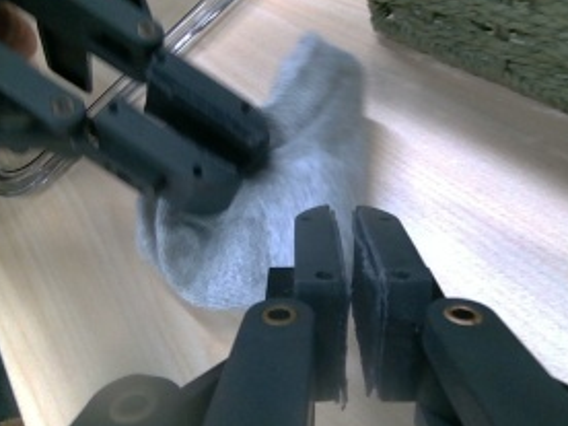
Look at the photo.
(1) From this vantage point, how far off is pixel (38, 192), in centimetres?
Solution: 22.8
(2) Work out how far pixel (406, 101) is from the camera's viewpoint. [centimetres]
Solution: 16.2
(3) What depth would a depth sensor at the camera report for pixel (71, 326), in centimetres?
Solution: 17.8
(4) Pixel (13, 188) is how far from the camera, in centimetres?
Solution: 22.5
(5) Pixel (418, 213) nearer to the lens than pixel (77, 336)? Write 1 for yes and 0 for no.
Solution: 1
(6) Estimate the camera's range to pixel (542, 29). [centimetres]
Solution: 12.0
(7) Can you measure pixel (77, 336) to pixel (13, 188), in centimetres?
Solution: 9.5
